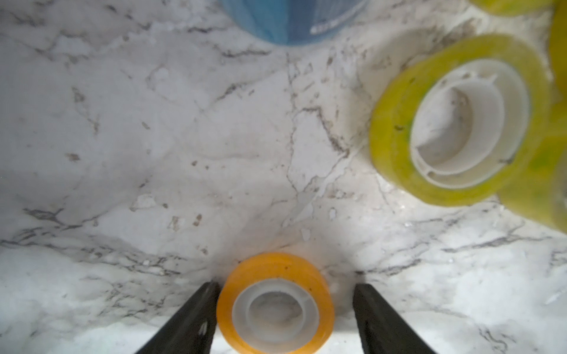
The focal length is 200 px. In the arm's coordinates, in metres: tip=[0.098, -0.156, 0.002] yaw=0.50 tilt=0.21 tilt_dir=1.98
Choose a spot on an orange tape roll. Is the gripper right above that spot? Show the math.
Orange tape roll: at (278, 277)
Going straight down, the gripper lands at: (286, 293)
Gap right in the picture ~ -0.003 m
Gap up in the picture ~ 0.018 m
Picture right, in the arm's axes = (cos(yaw), sin(yaw)) = (cos(0.50), sin(0.50)) = (0.878, 0.479)
Picture up, in the arm's axes = (-sin(yaw), cos(yaw)) = (-0.479, 0.878)
Move = gap right * picture right + gap up * picture up = -0.003 * (0.878, 0.479) + 0.018 * (-0.479, 0.878) = (-0.011, 0.014) m
New position = tip + move = (0.098, -0.156) + (-0.011, 0.014) = (0.087, -0.142) m
Distance to move = sqrt((-0.011)**2 + 0.014**2) = 0.018 m
Lined up (within 0.02 m)? 0.018 < 0.02, so yes
